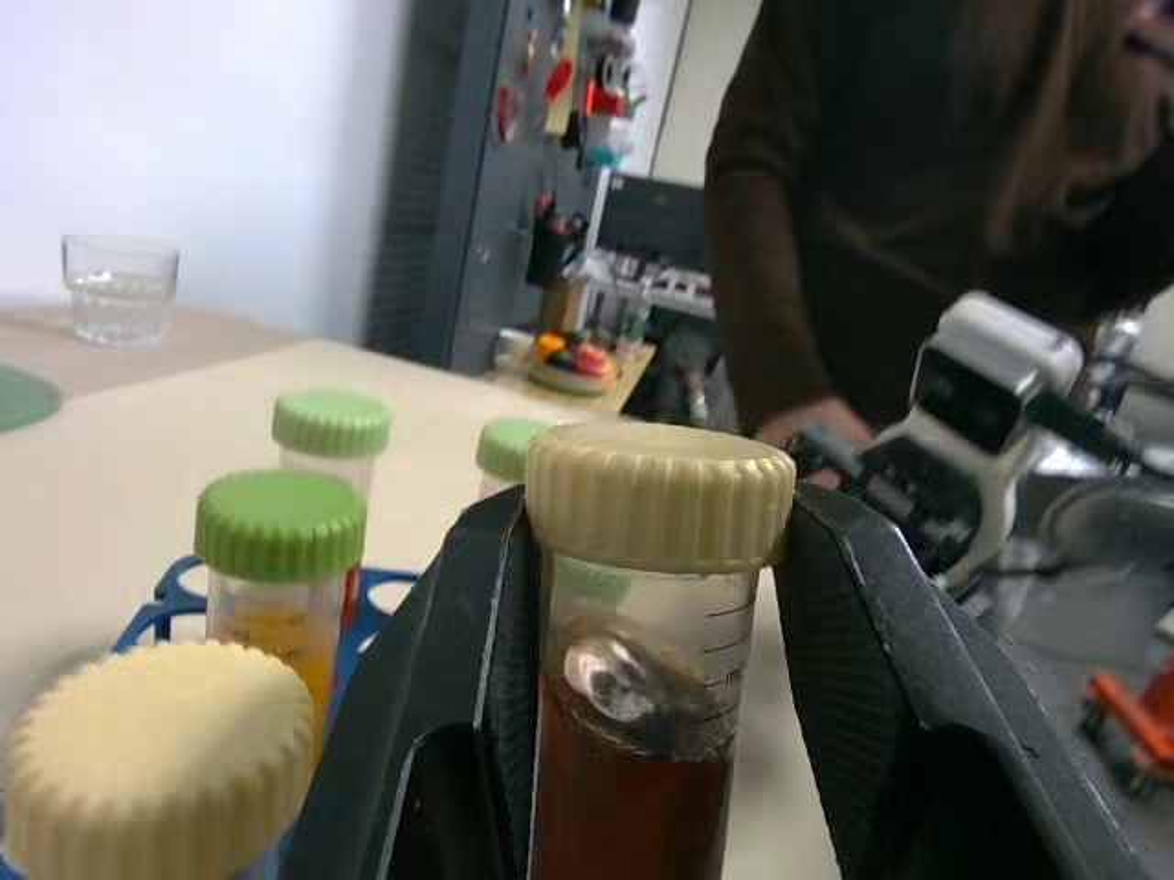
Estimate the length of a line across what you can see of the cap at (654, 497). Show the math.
Actual size ≈ 3.0 cm
Edges: (527, 479), (787, 516)
Size in pixels = √((787 - 527)² + (516 - 479)²) = 263 px
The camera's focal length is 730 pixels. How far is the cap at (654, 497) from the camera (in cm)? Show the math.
Depth = focal length · actual size / size in pixels = 730 · 3.0 / 263 = 8.3 cm
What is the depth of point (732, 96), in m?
0.739
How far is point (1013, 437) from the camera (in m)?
0.253
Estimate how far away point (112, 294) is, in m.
0.591
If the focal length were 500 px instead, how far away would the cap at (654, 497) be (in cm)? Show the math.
Depth = focal length · actual size / size in pixels = 500 · 3.0 / 263 = 5.7 cm
